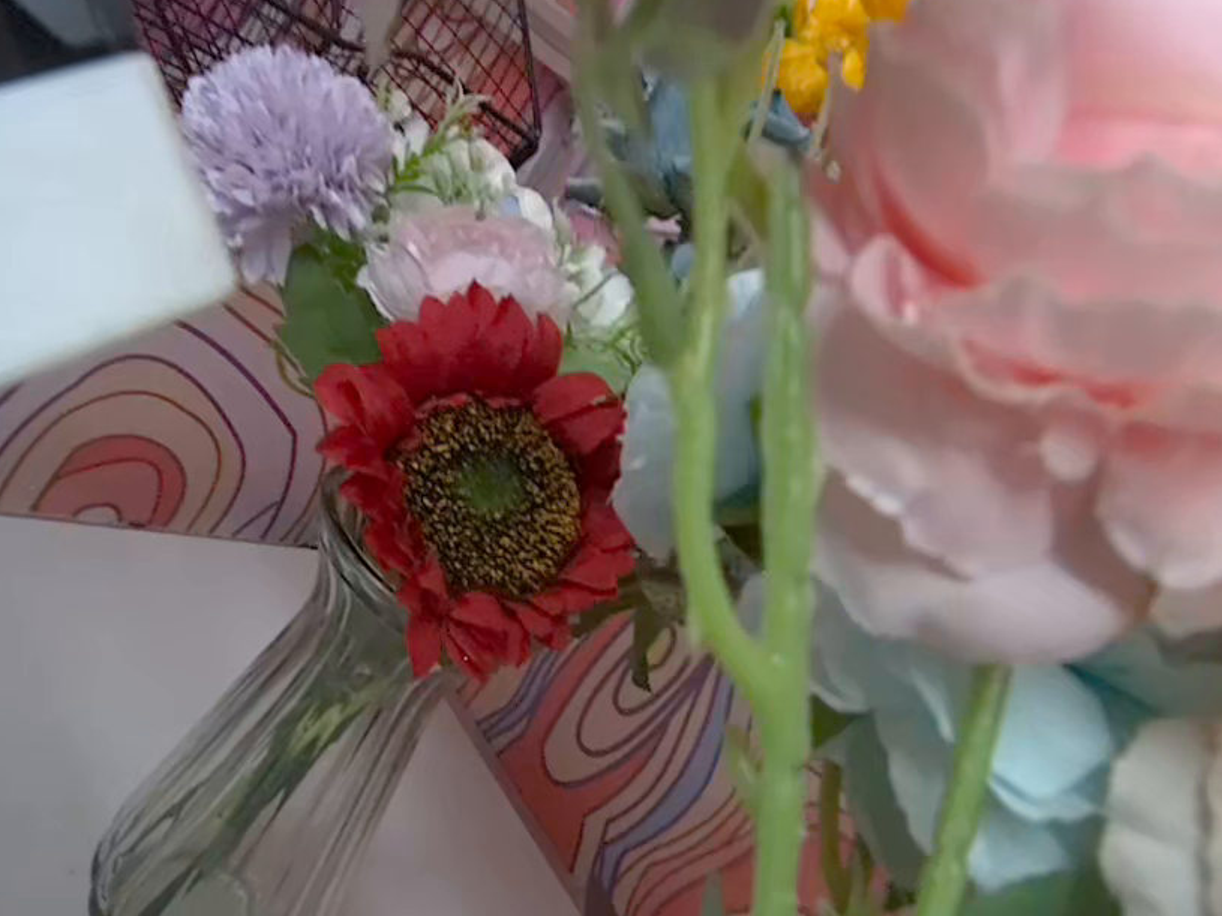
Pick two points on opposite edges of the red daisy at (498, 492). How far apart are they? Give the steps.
True size: about 9.3 cm
Edge pixels: (420, 310), (563, 641)
Apparent size = sqrt((563 - 420)^2 + (641 - 310)^2) = 361 px
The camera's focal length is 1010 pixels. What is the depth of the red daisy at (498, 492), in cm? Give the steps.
Depth = focal length * true size / apparent size = 1010 * 9.3 / 361 = 26.0 cm
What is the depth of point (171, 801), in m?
0.403
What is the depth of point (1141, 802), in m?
0.096
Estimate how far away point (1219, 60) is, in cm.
8.2
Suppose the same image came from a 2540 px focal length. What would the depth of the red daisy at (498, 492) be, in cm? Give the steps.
Depth = focal length * true size / apparent size = 2540 * 9.3 / 361 = 65.4 cm
